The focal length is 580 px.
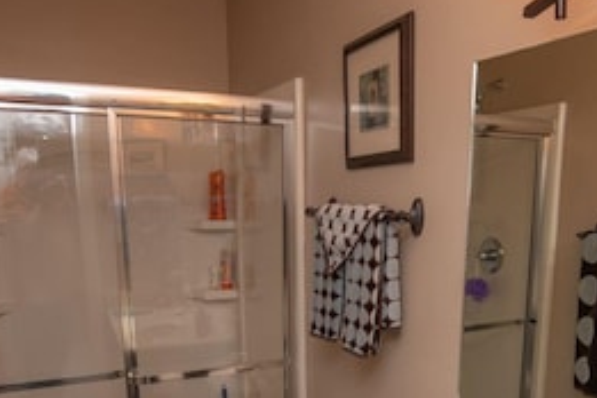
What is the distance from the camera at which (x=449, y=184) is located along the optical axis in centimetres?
127

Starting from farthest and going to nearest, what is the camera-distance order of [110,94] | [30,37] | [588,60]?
[30,37] → [110,94] → [588,60]

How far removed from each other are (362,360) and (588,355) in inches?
31.6

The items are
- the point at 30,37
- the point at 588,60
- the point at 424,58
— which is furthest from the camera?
the point at 30,37

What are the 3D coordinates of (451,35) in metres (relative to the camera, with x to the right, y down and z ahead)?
(0.33, -0.33, 1.28)

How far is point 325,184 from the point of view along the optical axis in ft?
6.34

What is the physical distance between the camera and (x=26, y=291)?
2.39 meters

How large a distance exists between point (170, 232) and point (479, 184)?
154 cm

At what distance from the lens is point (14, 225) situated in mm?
2357

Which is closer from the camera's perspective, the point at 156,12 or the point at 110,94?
the point at 110,94

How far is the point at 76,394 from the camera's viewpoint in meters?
2.41

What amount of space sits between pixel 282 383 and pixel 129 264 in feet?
2.43

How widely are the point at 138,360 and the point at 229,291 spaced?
19.3 inches

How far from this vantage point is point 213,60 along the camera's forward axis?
9.40 feet

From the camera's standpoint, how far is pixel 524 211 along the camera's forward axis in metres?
1.08

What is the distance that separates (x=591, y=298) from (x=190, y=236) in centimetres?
181

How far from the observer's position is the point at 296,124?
2122mm

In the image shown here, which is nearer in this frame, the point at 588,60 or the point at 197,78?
the point at 588,60

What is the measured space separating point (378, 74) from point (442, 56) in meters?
0.26

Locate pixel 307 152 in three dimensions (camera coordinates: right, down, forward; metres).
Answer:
(0.04, -0.14, 2.09)

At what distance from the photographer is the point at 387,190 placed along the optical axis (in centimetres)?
152

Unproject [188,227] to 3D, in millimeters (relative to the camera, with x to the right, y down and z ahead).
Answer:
(-444, 145, 2476)

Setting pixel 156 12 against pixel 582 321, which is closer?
pixel 582 321
